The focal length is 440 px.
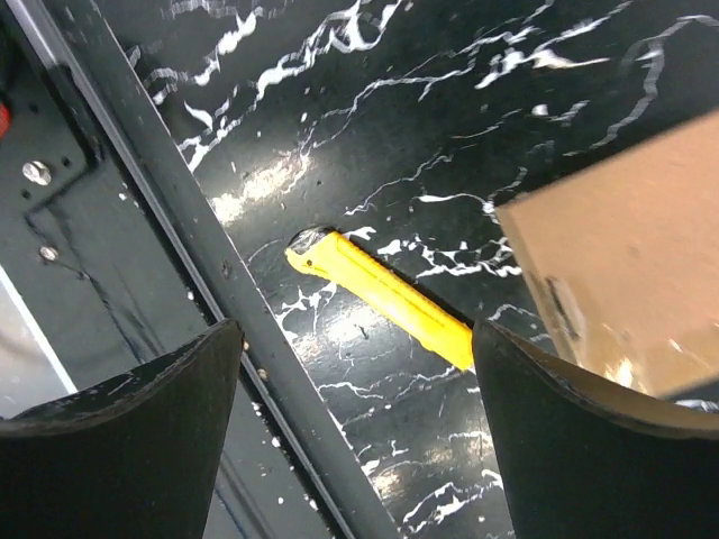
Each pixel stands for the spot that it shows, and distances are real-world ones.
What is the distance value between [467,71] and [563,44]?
0.050 m

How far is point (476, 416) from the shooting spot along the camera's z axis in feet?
0.879

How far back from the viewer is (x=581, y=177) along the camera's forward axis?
7.15 inches

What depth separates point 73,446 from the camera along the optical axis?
6.3cm

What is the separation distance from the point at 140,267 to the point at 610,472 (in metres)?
0.298

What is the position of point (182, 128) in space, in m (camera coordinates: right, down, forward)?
(-0.115, -0.092, 0.276)

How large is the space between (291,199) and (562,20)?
0.579 feet

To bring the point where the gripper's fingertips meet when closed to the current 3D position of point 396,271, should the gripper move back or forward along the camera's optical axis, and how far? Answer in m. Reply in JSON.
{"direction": "forward", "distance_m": 0.115}

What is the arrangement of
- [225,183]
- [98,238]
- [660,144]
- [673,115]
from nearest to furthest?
[660,144]
[673,115]
[225,183]
[98,238]

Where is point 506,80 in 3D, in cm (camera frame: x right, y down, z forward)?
(7.7, -10.5, 23.7)

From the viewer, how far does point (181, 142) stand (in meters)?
0.278

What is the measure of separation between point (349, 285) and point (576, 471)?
189mm

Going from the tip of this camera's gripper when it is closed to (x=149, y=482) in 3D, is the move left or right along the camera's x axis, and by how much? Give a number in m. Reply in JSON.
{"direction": "left", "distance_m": 0.040}

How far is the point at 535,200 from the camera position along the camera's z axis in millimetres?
186

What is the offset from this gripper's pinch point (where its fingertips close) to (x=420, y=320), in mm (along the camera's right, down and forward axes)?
(34, 7, 104)

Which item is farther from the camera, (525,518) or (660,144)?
(660,144)

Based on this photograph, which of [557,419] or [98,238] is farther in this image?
[98,238]

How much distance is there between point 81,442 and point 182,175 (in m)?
0.247

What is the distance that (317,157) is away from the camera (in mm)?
263

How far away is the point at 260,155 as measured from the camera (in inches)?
10.61

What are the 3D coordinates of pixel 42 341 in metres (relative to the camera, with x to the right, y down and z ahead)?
(-0.236, 0.050, 0.319)

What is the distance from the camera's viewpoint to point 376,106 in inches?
9.91

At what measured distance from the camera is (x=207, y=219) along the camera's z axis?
0.284 metres

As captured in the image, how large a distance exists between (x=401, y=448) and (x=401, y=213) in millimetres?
149

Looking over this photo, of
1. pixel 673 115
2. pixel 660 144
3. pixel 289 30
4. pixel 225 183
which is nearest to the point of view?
pixel 660 144

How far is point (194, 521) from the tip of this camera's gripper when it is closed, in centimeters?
7.1

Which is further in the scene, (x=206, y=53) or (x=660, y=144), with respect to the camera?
(x=206, y=53)
